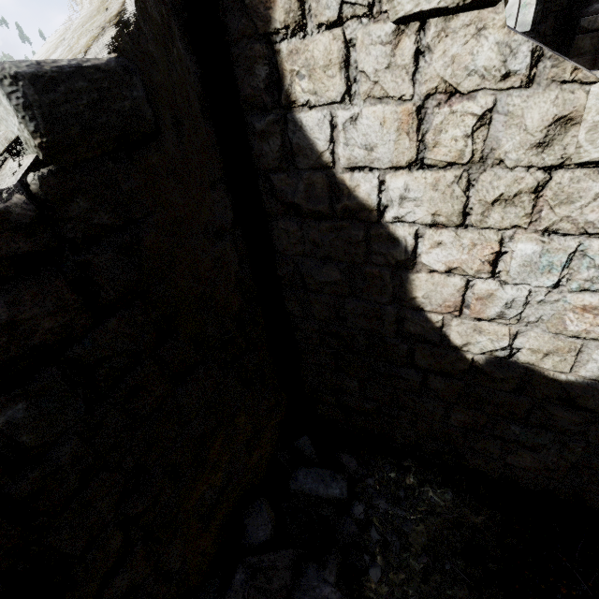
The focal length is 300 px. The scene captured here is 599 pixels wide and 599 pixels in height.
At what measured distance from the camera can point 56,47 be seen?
188 cm

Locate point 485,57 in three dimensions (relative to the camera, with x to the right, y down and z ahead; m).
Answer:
(1.14, -1.49, 1.84)

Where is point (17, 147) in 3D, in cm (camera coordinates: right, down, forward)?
(-146, -79, 155)

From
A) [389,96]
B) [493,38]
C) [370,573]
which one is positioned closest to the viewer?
[493,38]

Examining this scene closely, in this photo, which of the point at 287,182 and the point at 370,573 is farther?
the point at 370,573

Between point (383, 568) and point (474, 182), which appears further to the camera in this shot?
point (383, 568)

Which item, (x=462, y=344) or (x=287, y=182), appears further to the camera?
(x=462, y=344)

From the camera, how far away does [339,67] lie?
7.14 ft

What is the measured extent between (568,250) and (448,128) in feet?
4.27

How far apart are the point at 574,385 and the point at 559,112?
2518mm

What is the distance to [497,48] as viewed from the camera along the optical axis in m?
1.79

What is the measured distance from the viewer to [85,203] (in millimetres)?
1811

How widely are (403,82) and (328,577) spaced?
16.8 ft

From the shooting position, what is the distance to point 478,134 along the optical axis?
6.82 ft

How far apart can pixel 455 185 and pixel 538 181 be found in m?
0.52

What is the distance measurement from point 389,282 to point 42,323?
2.80 meters

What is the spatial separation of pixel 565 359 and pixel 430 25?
9.80 ft

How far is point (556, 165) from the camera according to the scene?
2008mm

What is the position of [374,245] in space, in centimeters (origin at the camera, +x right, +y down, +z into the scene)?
(74, -53, 292)

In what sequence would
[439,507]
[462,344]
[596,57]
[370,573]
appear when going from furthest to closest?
[596,57], [439,507], [370,573], [462,344]

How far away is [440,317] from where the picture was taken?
3.11 metres

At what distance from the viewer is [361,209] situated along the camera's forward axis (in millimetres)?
2756

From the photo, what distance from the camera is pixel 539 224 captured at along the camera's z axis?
2.25 meters
